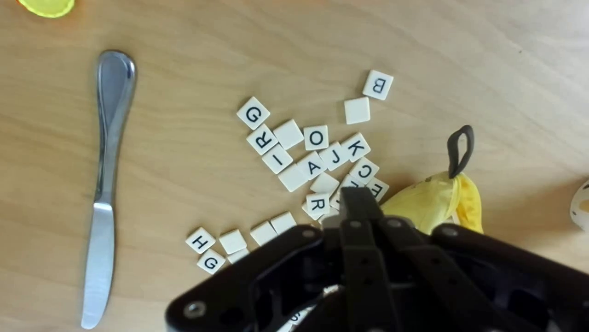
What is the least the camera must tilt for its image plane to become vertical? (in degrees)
69
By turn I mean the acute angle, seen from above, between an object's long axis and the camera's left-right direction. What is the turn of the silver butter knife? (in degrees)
75
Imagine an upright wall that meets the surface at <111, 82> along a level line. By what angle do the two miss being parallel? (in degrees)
89
